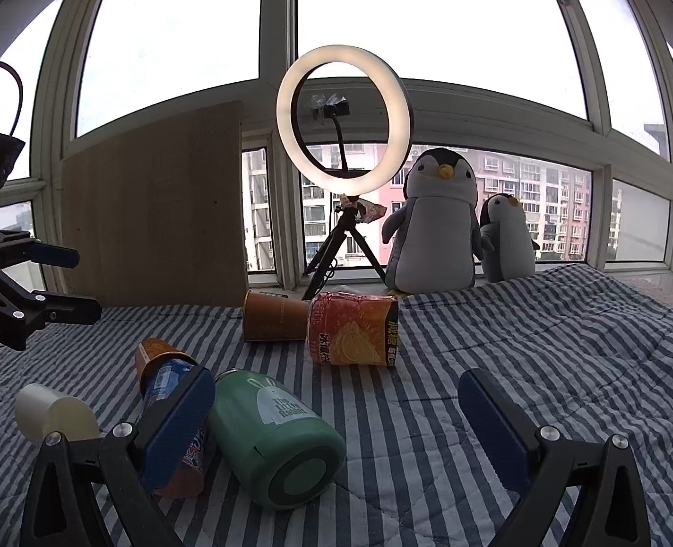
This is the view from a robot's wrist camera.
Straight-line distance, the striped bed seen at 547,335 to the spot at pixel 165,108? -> 33.2in
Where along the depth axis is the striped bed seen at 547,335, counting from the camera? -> 13.2in
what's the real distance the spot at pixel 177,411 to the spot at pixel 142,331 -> 17.5in
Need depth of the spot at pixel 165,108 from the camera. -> 19.5in
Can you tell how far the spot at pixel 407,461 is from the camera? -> 7.5in
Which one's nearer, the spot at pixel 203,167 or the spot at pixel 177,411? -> the spot at pixel 177,411
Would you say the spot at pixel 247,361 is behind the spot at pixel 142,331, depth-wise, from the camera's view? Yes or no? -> no
